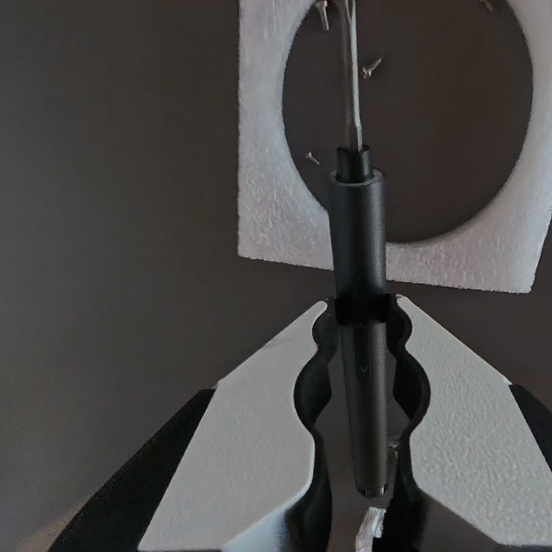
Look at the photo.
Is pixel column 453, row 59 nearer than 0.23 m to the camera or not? yes
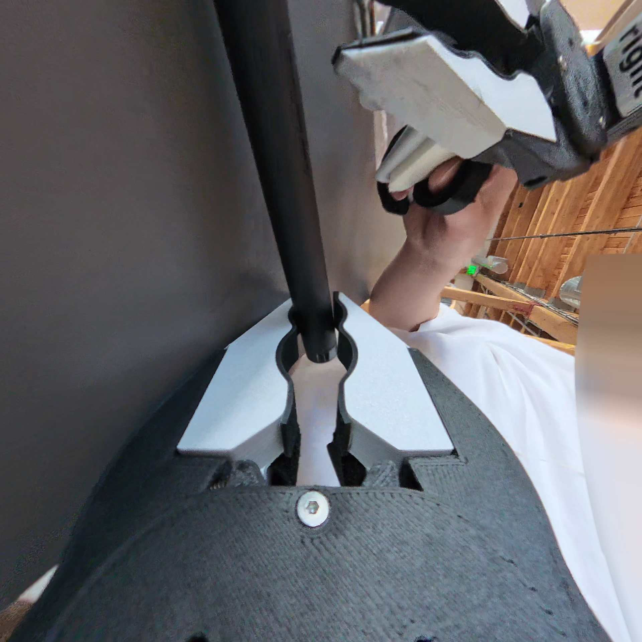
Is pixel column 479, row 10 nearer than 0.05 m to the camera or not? no
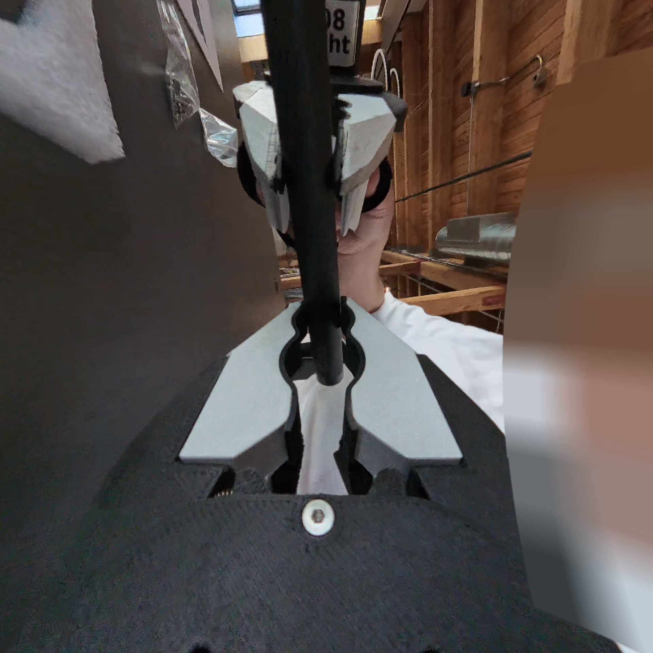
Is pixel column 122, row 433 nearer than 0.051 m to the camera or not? no
